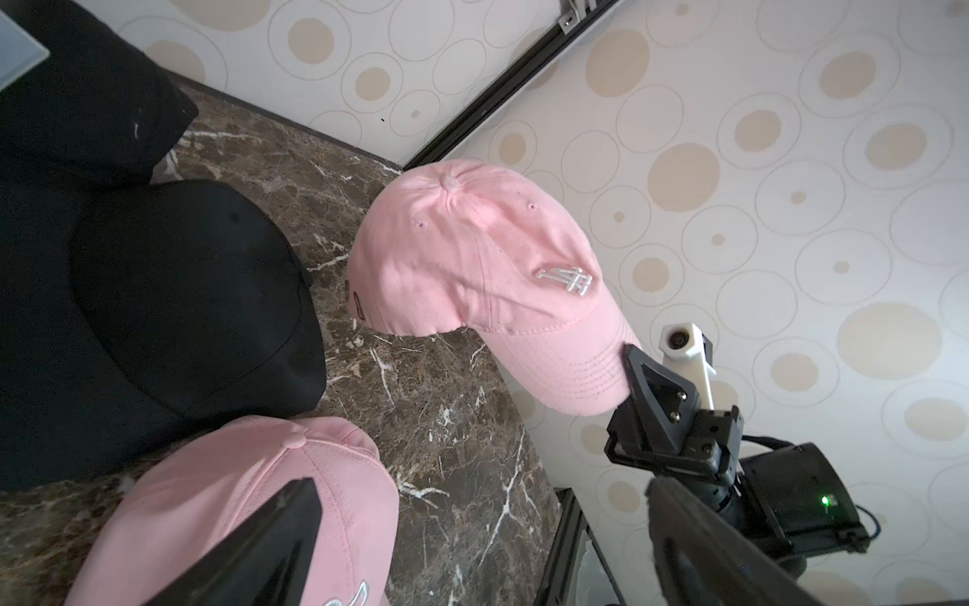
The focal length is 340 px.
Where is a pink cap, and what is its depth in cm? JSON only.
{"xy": [469, 251], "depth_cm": 23.8}
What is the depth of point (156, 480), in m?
0.199
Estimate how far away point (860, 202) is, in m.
0.479
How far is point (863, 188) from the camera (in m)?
0.476
